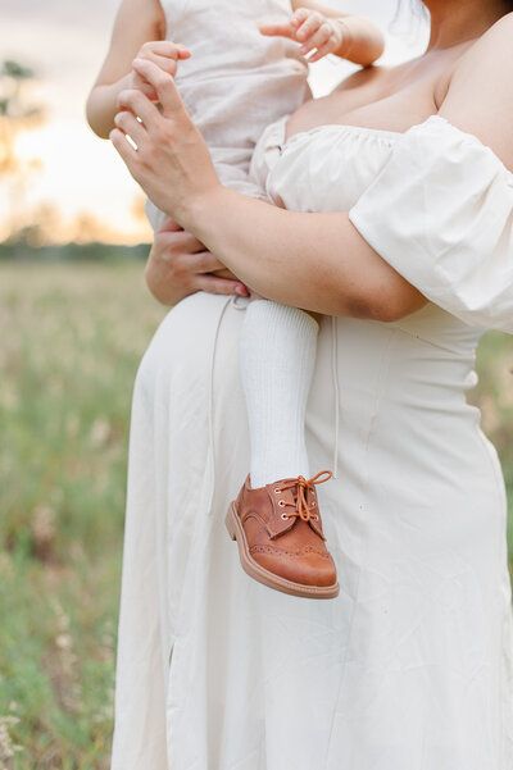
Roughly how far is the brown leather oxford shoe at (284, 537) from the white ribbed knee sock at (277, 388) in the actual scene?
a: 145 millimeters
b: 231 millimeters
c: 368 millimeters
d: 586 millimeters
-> a
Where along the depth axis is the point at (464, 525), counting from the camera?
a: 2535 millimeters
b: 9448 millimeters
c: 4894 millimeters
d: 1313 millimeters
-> d
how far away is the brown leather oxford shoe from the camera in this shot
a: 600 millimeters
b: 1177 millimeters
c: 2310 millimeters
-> b
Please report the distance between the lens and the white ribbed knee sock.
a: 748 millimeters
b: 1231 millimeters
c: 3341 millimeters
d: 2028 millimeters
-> b
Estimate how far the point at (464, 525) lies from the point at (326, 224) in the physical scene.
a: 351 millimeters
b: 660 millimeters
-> a
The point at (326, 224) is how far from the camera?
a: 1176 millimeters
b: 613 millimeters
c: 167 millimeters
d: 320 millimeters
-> a
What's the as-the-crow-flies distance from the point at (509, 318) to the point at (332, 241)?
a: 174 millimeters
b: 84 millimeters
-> a
